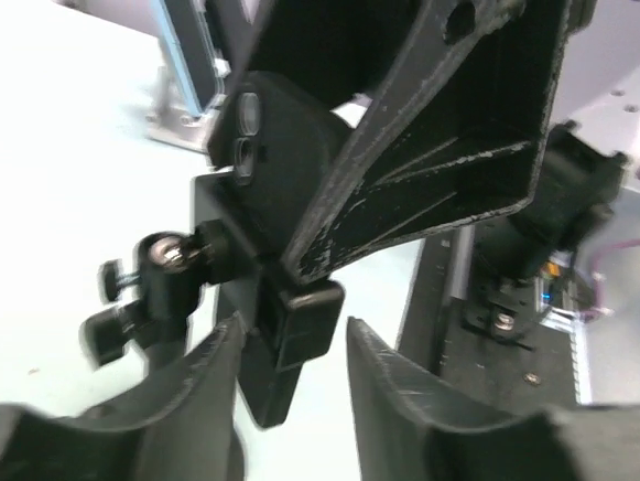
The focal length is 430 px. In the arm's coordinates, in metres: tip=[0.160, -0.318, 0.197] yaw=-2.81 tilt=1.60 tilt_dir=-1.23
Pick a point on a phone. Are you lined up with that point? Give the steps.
Phone: at (182, 22)
Where the gripper would land if lowered straight down: (292, 319)
Gap right in the image ≈ -0.109 m
Gap up in the image ≈ 0.384 m
Image right, in the arm's axes = (cos(yaw), sin(yaw)) = (cos(-2.81), sin(-2.81)) = (-0.946, -0.326)
Image up, in the arm's axes = (-sin(yaw), cos(yaw)) = (0.326, -0.946)
Move = gap right × image right + gap up × image up = -0.109 × (-0.946, -0.326) + 0.384 × (0.326, -0.946) = (0.228, -0.328) m
Target = tip + move = (0.160, -0.318) + (0.228, -0.328) = (0.388, -0.646) m
Length of the move = √(0.228² + (-0.328)²) = 0.399 m
Lined up (within 0.02 m)? 0.399 ≥ 0.02, so no
